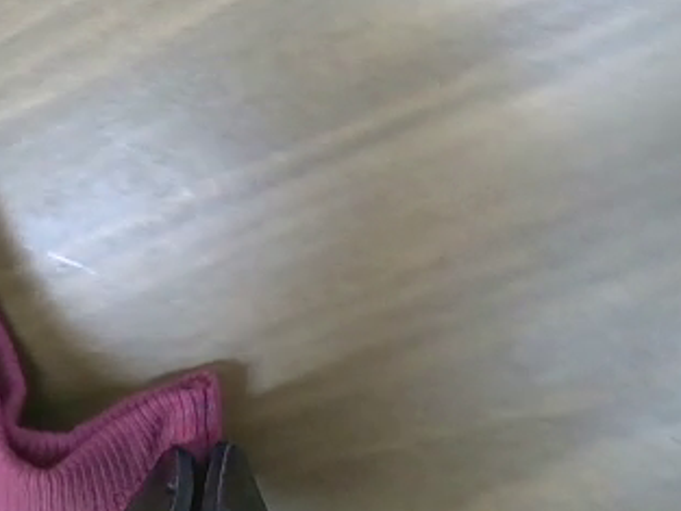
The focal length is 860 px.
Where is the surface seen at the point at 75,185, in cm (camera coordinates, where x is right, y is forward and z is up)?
(-4.5, 14.5, 1.2)

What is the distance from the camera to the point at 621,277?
14.1 centimetres

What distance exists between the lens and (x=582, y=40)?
5.37 inches

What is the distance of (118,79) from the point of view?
142mm

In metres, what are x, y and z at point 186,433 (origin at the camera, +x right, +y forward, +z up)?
(-0.027, 0.144, -0.031)

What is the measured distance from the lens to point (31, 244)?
0.15 meters

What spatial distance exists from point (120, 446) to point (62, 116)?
0.189ft

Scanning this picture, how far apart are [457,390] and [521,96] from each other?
48 millimetres

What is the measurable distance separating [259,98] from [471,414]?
0.06 meters

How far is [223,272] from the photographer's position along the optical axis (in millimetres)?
146

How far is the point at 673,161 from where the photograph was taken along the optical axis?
0.14 meters

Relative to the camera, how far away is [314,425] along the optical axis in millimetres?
149

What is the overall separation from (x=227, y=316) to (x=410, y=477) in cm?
4.2

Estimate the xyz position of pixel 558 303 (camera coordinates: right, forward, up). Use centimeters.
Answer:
(3.4, 14.3, -0.8)

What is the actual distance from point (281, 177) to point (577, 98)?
0.05 m

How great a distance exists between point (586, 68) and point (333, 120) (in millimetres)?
38

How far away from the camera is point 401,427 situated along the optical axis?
5.83 inches

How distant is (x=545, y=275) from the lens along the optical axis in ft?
0.47
